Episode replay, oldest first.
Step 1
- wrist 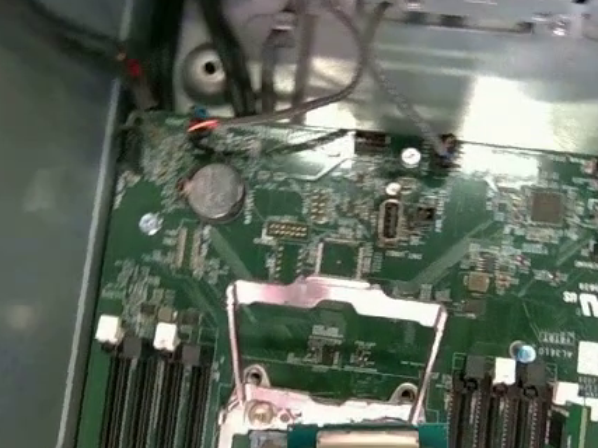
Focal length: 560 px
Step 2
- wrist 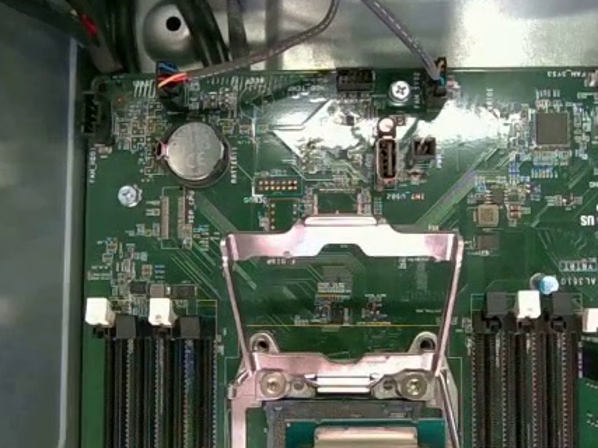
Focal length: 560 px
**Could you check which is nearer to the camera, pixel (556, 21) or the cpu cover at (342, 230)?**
cpu cover at (342, 230)

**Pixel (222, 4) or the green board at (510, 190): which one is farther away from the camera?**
pixel (222, 4)

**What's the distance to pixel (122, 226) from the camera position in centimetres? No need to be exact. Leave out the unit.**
20

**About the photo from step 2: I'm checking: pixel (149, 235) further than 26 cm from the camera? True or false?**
false

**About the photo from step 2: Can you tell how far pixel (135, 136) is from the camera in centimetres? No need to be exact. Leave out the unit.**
20

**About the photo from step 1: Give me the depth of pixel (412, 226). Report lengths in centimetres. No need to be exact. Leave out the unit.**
20

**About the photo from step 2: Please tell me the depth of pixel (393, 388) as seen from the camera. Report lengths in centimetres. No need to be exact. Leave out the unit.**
18

